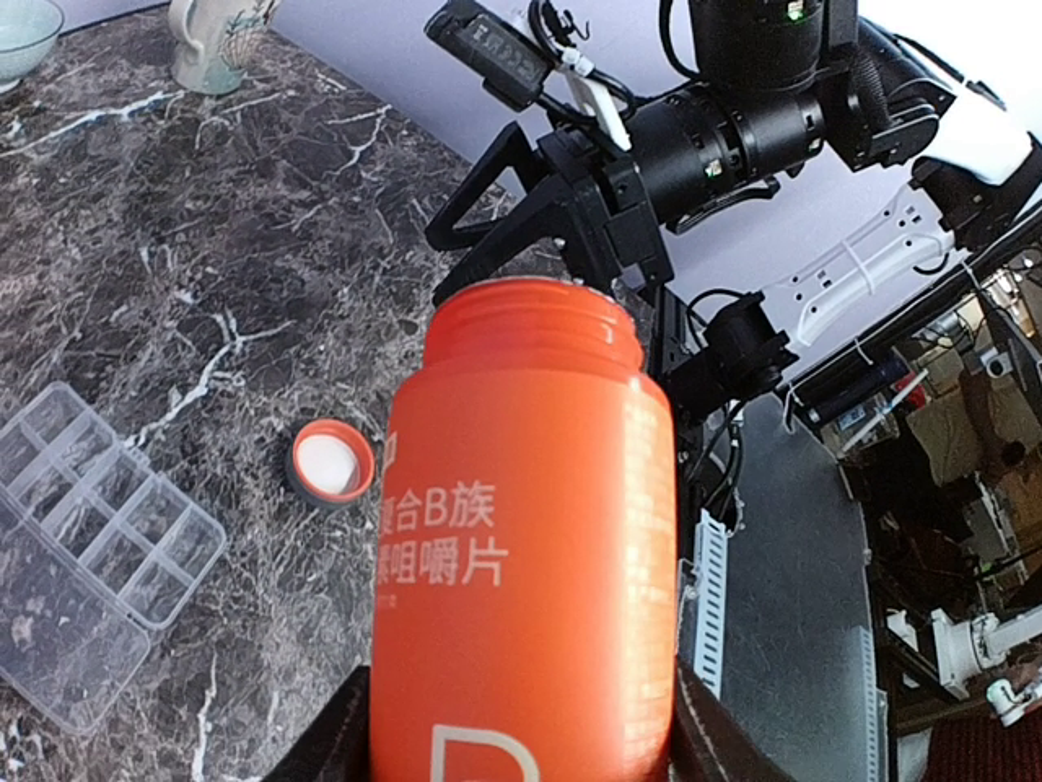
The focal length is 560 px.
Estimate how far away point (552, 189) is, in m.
0.204
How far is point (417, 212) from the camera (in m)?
0.505
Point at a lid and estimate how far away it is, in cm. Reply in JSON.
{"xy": [106, 549], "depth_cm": 21.8}
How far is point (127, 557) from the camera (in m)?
0.224
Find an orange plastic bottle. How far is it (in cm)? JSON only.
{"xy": [526, 566], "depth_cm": 6.8}
